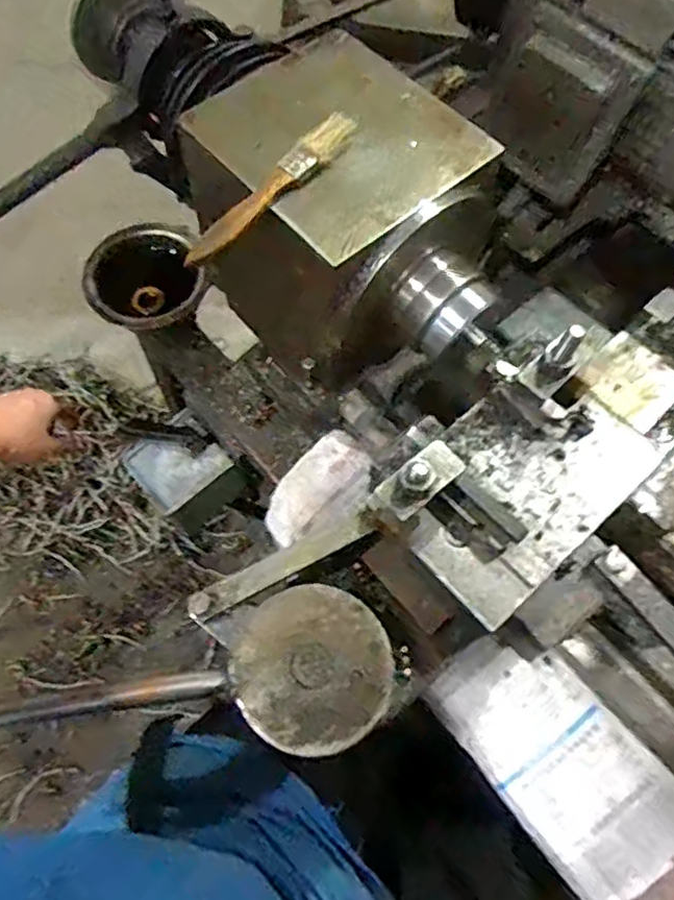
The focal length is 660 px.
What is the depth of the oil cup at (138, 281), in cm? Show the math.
Edges: (81, 281), (211, 281)
Real size parallel to the image plane ≈ 14.1 cm
Size in the image = 211 - 81 = 130 px
Distance from the camera = focal length * real size / size in the image = 660 * 14.1 / 130 = 71.6 cm
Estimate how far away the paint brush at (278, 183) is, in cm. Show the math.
Edges: (196, 266), (349, 117)
Real size parallel to the image plane ≈ 14.0 cm
Size in the image = sqrt((349 - 196)^2 + (266 - 117)^2) = 214 px
Distance from the camera = focal length * real size / size in the image = 660 * 14.0 / 214 = 43.2 cm
